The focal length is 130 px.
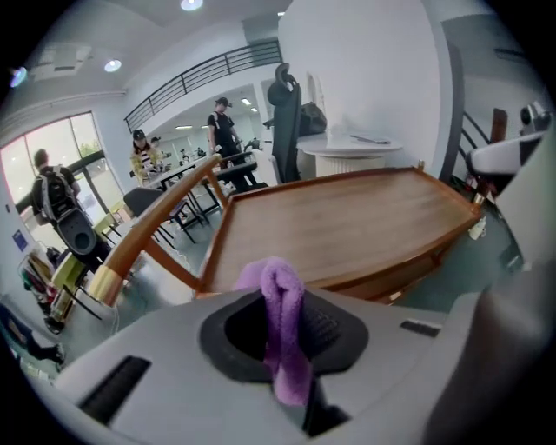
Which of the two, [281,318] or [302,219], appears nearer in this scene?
[281,318]

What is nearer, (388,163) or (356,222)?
(356,222)

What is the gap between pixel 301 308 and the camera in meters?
0.084

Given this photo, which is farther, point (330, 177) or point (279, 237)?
point (330, 177)

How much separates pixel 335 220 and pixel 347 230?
0.106 ft

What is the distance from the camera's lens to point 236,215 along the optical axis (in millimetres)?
311

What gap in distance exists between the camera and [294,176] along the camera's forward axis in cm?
66.7

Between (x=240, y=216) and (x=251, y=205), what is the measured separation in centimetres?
4.5

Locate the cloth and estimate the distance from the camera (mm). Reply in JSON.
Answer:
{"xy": [282, 312], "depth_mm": 83}

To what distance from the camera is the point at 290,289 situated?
0.086 meters

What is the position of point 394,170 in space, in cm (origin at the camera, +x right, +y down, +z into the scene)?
(36.0, -16.2, 31.2)

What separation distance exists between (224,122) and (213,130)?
0.784ft

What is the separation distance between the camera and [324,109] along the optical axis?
3.839 ft

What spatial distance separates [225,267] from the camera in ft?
0.689

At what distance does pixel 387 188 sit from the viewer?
268 mm

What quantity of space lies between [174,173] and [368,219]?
1.561 meters

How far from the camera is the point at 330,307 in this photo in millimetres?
65

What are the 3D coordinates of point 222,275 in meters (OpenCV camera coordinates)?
(-0.093, 0.088, 0.198)
